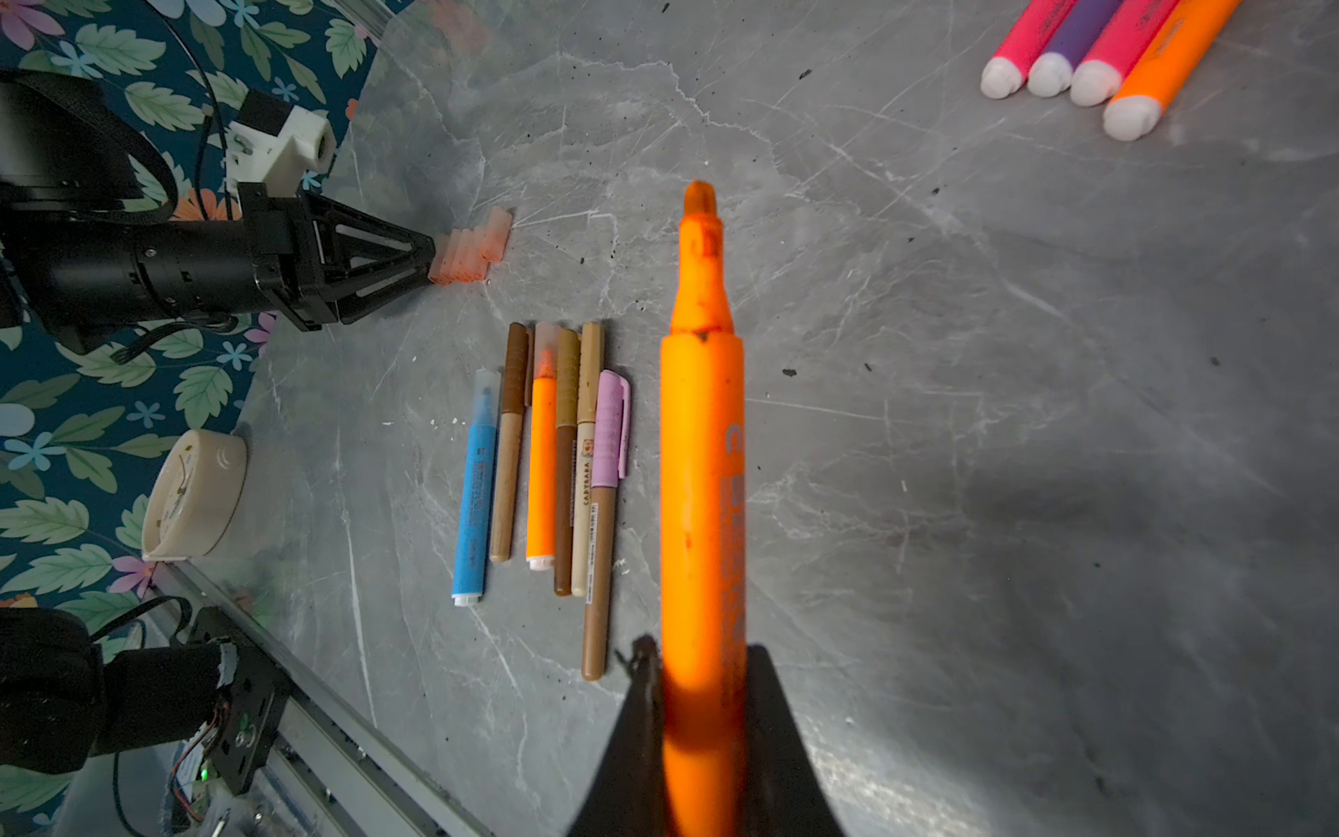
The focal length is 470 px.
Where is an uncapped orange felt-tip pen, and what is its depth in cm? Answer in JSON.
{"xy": [702, 448], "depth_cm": 7.1}
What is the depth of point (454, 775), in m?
0.244
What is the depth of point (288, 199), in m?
0.302
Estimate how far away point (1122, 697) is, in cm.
13.0
